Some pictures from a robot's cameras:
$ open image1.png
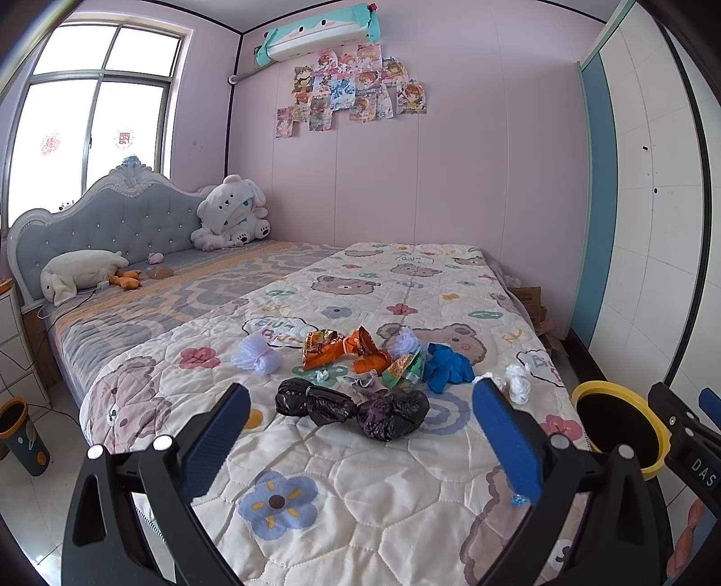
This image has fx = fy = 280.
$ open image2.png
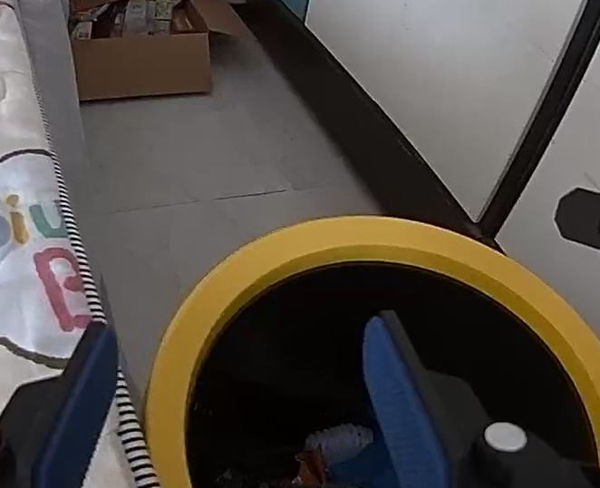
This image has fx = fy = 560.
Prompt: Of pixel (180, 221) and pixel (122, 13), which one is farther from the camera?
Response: pixel (122, 13)

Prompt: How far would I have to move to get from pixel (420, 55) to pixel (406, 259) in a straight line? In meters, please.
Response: 0.74

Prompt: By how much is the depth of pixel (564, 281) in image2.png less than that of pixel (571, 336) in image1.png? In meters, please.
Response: 0.72

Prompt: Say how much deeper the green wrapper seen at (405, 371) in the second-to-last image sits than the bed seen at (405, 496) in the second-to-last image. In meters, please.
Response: 0.18

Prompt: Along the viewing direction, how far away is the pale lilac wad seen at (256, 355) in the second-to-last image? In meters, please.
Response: 0.43

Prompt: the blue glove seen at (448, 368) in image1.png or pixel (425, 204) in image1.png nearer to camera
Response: blue glove seen at (448, 368) in image1.png

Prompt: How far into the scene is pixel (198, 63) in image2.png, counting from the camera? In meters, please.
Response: 1.33

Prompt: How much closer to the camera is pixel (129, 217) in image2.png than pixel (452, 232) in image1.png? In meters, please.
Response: 0.69

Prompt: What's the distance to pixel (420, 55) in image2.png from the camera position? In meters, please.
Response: 0.97

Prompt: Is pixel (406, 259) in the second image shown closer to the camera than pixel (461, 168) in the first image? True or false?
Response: true

